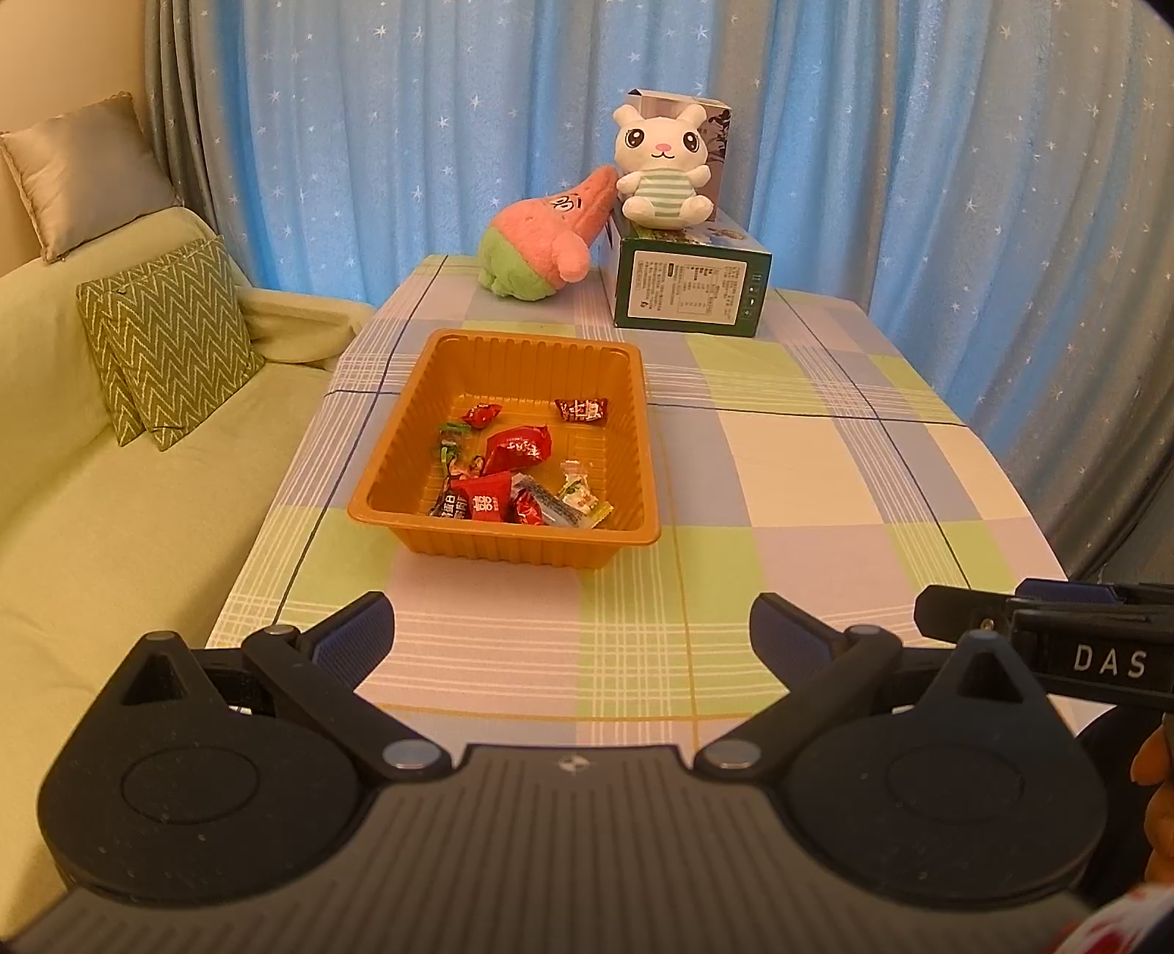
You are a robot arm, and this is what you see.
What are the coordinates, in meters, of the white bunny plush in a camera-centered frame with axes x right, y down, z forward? 0.116, -0.373, 0.637
